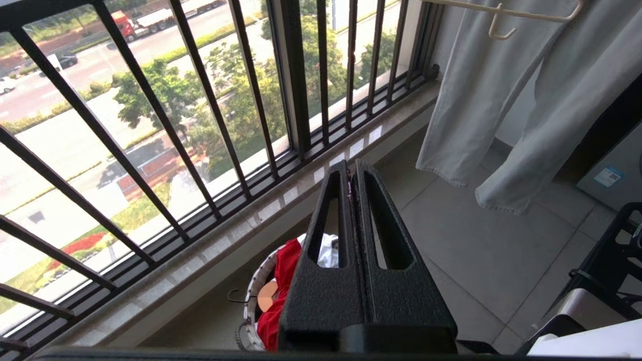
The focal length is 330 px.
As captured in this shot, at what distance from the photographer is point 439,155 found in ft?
3.668

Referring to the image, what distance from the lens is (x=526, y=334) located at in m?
1.268

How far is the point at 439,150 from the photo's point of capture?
1.105 metres

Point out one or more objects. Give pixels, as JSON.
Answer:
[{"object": "garment", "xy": [283, 265]}, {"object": "basket", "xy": [253, 295]}]

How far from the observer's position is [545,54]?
2.407ft
